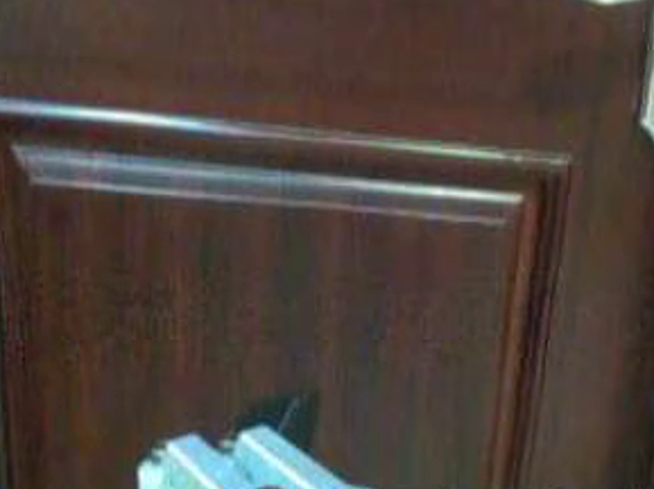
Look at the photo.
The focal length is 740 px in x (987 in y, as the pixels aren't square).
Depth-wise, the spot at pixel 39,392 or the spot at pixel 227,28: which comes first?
The spot at pixel 227,28, by the look of it.
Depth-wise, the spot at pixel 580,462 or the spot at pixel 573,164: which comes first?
The spot at pixel 573,164, by the look of it.
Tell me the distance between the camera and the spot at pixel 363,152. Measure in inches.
Looks like 21.8 in.
